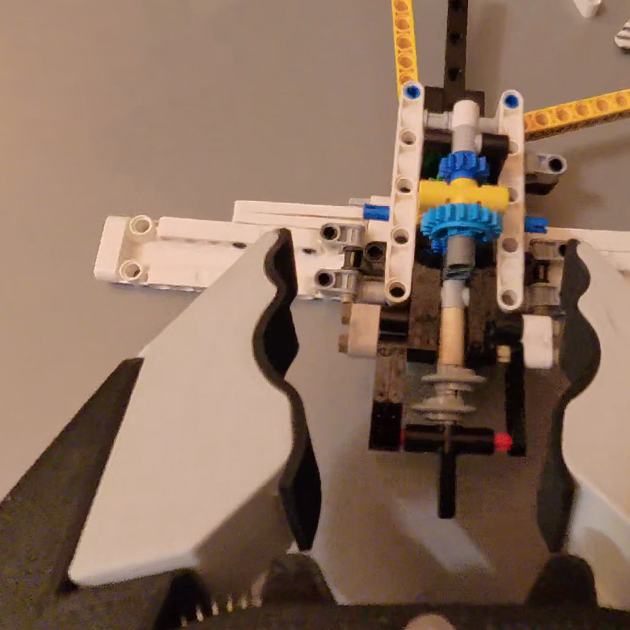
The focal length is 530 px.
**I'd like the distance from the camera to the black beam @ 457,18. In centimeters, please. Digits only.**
18.6

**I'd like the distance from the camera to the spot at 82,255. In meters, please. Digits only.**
0.210

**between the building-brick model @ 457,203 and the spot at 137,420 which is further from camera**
building-brick model @ 457,203

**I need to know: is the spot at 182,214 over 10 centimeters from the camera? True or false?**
true

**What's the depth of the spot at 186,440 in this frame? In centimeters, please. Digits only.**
8.3

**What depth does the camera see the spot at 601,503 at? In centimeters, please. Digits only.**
6.2

